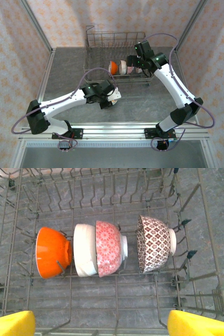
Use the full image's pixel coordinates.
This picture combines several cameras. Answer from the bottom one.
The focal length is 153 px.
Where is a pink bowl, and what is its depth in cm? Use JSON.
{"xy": [108, 254], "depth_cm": 26.9}
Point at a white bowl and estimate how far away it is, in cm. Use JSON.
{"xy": [85, 255], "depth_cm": 28.0}
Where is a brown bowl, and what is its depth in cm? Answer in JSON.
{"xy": [154, 249], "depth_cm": 25.8}
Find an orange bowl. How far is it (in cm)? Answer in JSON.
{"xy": [51, 257], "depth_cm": 30.4}
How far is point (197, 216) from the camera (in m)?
0.394
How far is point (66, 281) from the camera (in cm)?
40.4
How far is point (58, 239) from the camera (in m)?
0.319
